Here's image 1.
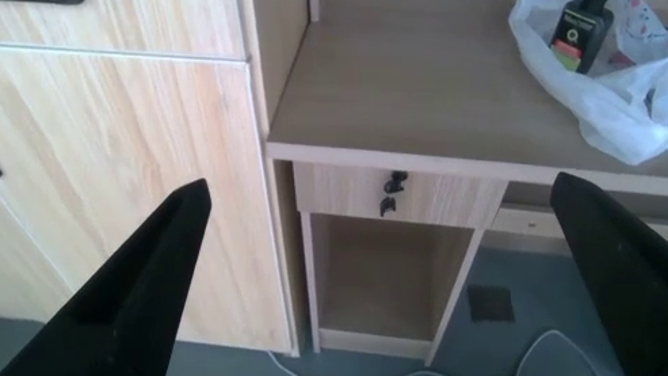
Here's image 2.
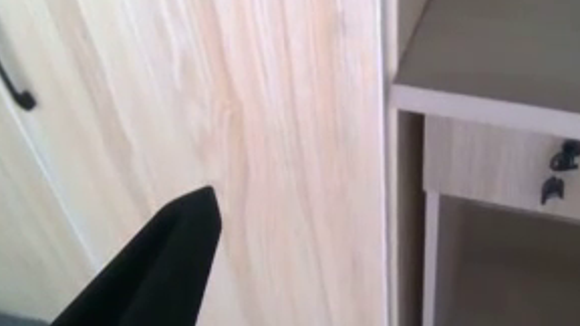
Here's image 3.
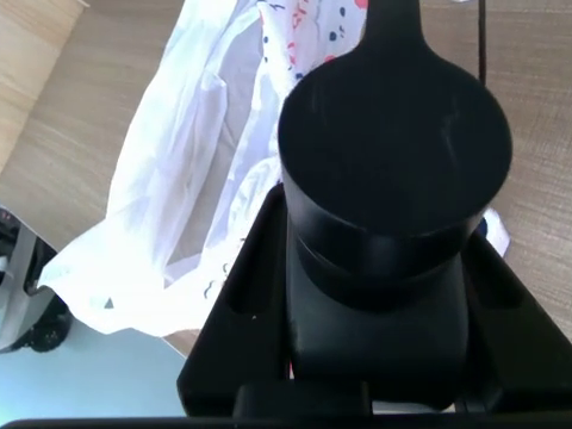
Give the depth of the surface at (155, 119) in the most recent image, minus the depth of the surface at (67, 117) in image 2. -392 mm.
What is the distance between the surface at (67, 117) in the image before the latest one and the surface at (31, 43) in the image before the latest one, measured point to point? 93 mm.
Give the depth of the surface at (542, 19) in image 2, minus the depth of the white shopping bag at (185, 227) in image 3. 255 mm.
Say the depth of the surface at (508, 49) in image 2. 627 mm.
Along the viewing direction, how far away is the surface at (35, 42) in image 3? 616 mm.
